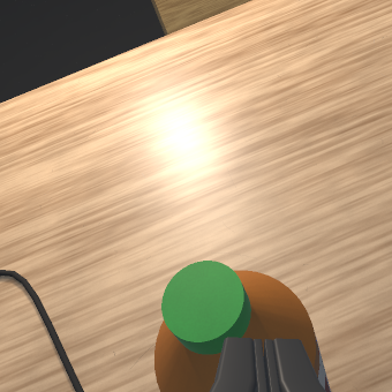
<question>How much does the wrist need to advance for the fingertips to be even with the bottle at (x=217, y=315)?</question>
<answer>4.1 cm</answer>
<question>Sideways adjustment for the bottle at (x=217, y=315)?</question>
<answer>Left: 1.3 cm</answer>
